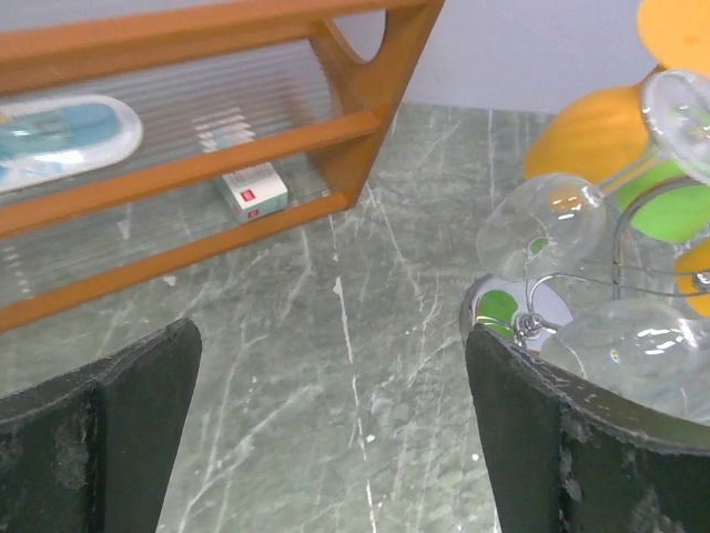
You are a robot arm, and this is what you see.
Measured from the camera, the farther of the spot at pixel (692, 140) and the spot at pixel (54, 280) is the spot at pixel (54, 280).
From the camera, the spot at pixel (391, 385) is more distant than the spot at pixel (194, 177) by 13 cm.
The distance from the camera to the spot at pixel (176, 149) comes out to 38 cm.
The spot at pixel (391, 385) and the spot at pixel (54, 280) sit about 35 cm from each other.
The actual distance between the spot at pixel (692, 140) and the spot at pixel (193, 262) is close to 43 cm.
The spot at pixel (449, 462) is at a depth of 48 cm.
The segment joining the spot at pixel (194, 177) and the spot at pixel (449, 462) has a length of 36 cm.
